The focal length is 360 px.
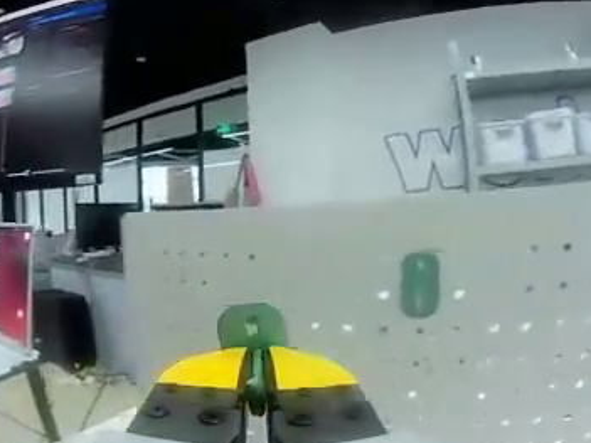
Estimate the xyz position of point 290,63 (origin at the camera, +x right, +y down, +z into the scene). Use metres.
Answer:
(-0.020, -1.324, 2.791)

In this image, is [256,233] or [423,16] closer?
[256,233]

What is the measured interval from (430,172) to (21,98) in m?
2.583

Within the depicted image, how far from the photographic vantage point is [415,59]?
2531 mm

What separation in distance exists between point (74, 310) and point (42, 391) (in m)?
1.784

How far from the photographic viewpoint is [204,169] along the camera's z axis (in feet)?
13.401

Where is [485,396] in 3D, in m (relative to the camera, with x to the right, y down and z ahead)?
(0.139, 0.128, 0.207)

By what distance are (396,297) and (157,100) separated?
15.591ft

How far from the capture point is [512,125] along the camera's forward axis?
5.696 feet

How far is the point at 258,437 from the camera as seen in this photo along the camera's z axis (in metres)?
0.291

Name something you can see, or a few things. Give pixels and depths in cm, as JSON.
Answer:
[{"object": "large dark wall screen", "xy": [4, 113], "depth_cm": 44.5}, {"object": "green hook assembly", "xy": [251, 325], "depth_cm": 12.1}, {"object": "mounted green hook", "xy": [420, 283], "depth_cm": 22.6}]

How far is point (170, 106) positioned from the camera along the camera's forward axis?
4.242 meters

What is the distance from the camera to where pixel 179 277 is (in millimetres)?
317

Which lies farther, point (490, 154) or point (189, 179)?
point (189, 179)

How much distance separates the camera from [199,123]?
407.7 cm

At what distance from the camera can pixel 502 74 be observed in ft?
5.667

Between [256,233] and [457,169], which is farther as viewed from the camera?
[457,169]

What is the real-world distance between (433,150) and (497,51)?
0.985 meters
